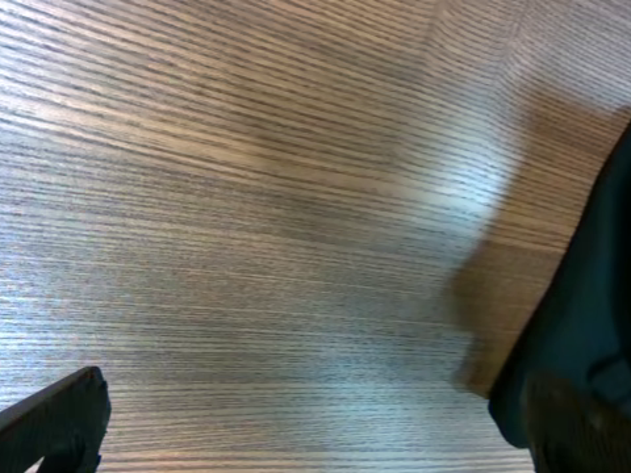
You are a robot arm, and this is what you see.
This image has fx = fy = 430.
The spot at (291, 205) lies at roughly 0.163m from the camera.
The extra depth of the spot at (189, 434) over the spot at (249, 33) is 0.039m.
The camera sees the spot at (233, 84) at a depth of 0.143m.
